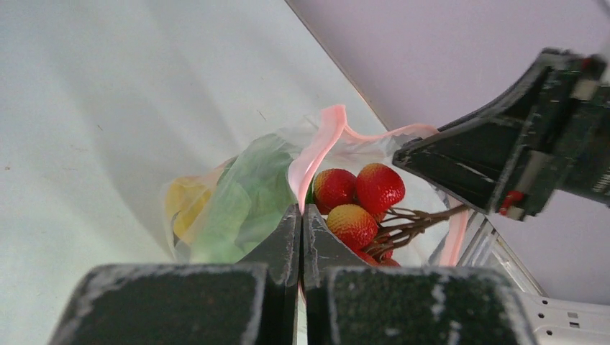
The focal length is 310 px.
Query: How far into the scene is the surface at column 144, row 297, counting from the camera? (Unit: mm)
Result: About 32 mm from the camera.
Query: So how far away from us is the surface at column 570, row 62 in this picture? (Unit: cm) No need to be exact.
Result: 16 cm, roughly.
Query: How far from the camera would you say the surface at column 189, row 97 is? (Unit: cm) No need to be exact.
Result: Maybe 49 cm.
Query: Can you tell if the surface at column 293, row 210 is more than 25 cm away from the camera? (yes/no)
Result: no
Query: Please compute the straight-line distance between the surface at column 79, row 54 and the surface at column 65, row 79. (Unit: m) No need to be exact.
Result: Around 0.05 m.
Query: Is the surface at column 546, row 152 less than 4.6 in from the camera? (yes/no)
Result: no
